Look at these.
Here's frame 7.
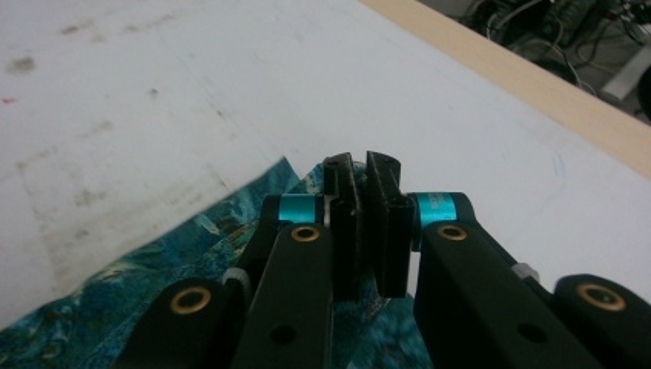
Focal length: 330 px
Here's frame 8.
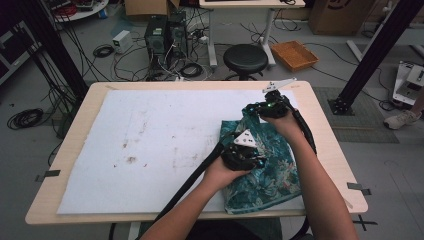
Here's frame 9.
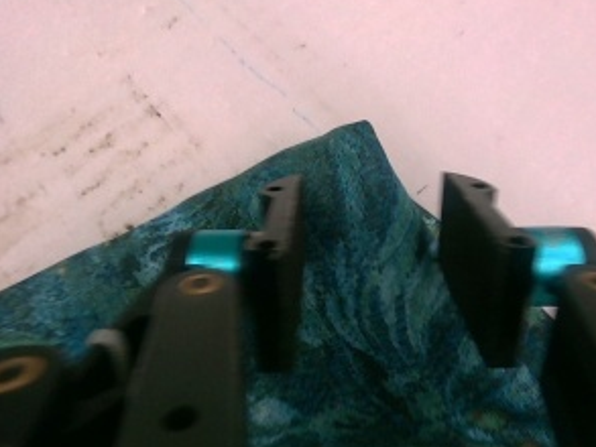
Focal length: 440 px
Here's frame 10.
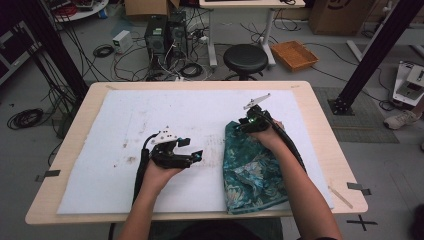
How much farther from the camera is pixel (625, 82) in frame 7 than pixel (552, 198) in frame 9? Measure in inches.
43.9in.
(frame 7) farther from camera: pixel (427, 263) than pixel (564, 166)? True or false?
False.
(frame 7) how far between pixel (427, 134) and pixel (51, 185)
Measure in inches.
11.6in.
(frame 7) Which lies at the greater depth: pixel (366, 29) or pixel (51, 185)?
Pixel (366, 29).
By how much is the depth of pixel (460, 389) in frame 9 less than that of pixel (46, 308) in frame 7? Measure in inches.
4.3in.
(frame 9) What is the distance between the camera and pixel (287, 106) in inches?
6.2in.
